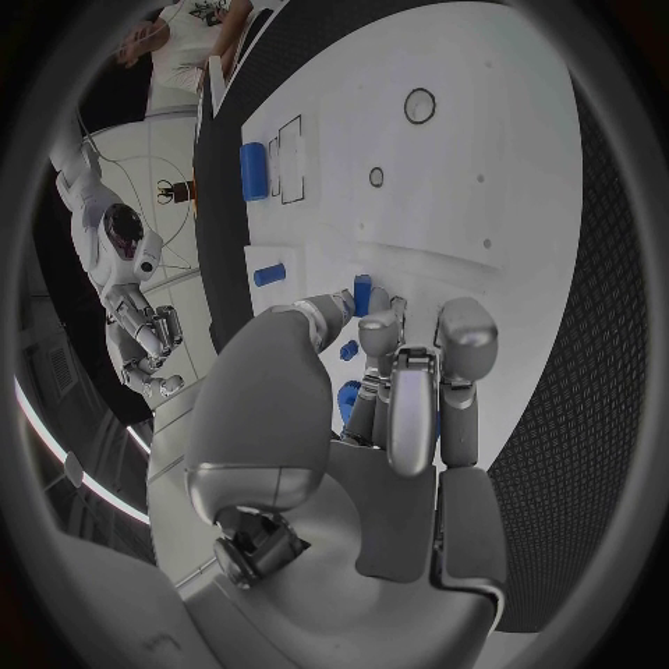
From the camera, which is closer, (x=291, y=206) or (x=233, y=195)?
(x=291, y=206)

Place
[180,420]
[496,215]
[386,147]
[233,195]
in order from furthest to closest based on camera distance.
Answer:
[180,420] → [233,195] → [386,147] → [496,215]

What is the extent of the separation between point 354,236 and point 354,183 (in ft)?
0.119

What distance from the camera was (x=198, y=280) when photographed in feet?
3.975

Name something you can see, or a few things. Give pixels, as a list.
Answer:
- blue peg (363, 294)
- board (488, 155)

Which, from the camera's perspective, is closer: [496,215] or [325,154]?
[496,215]

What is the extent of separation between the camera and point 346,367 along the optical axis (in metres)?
0.222

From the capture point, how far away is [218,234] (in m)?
0.460

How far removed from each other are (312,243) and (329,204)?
0.138 ft

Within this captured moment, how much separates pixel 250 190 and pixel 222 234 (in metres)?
0.307

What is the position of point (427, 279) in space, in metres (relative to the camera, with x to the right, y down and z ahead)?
(0.064, -0.033, 0.126)

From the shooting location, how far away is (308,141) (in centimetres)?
14.4

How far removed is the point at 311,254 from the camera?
0.675 ft

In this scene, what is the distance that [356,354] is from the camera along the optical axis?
0.201 meters

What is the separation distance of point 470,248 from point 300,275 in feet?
0.576

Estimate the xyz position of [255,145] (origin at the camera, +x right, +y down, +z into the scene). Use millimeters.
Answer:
(-107, -197, 185)

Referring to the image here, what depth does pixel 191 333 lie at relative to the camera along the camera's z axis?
4.259 feet

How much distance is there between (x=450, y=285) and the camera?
0.387 feet
